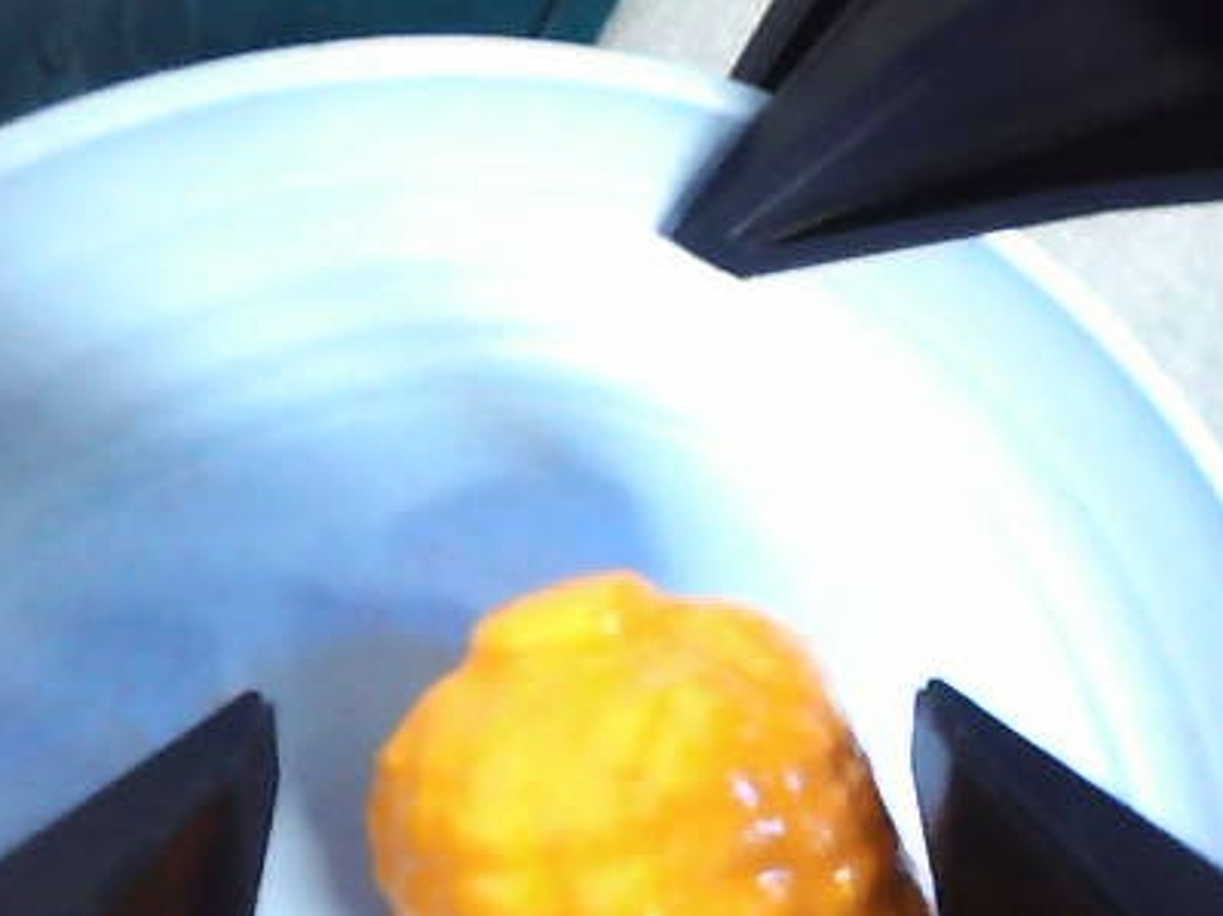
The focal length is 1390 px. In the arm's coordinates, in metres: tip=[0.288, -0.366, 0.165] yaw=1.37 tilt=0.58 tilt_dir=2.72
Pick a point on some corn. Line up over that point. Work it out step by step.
Corn: pixel (654, 911)
Spot straight below the gripper: (610, 724)
Error right in the image ~ 0.000 m
Error up in the image ~ -0.012 m
Image right, in the arm's axes = (cos(yaw), sin(yaw)) = (cos(1.37), sin(1.37)) = (0.199, 0.980)
Image up, in the arm's axes = (-sin(yaw), cos(yaw)) = (-0.980, 0.199)
Move = error right * image right + error up * image up = 0.000 * (0.199, 0.980) + (-0.012) * (-0.980, 0.199) = (0.012, -0.002) m
Goal = tip + move = (0.288, -0.366) + (0.012, -0.002) = (0.300, -0.368) m
Length of the move = sqrt(0.012**2 + (-0.002)**2) = 0.012 m
Already lined up (within 0.02 m)? 0.012 < 0.02, so yes
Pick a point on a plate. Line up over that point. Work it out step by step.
Plate: pixel (59, 543)
Spot straight below the gripper: (610, 724)
Error right in the image ~ -0.055 m
Error up in the image ~ 0.019 m
Image right, in the arm's axes = (cos(yaw), sin(yaw)) = (cos(1.37), sin(1.37)) = (0.199, 0.980)
Image up, in the arm's axes = (-sin(yaw), cos(yaw)) = (-0.980, 0.199)
Move = error right * image right + error up * image up = -0.055 * (0.199, 0.980) + 0.019 * (-0.980, 0.199) = (-0.030, -0.050) m
Goal = tip + move = (0.288, -0.366) + (-0.030, -0.050) = (0.258, -0.416) m
Length of the move = sqrt((-0.030)**2 + (-0.050)**2) = 0.058 m
Already lined up (within 0.02 m)? 0.058 >= 0.02, so no
